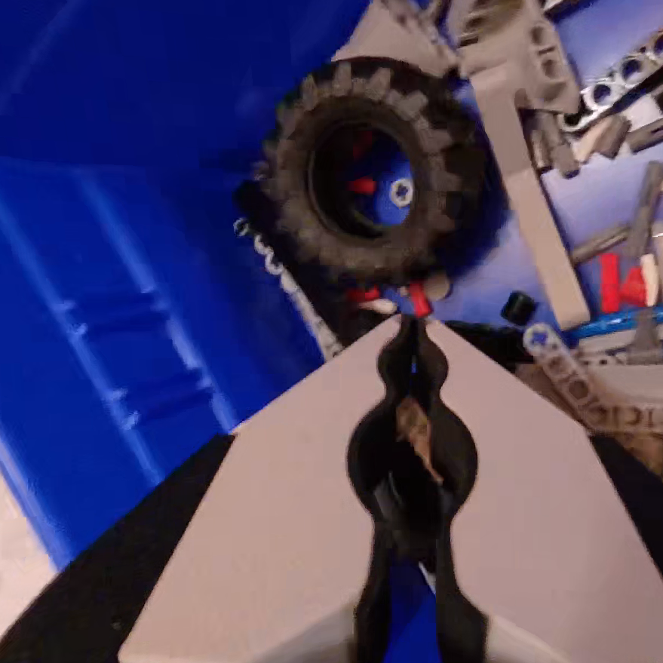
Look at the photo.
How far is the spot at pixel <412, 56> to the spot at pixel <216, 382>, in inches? 3.9 inches.
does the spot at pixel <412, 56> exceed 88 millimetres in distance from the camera Yes.
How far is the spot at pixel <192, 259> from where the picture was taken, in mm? 182 millimetres.
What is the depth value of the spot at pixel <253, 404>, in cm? 16.9 centimetres.
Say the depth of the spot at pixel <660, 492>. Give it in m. 0.079 metres.
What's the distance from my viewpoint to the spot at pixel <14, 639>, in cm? 7.0 centimetres.
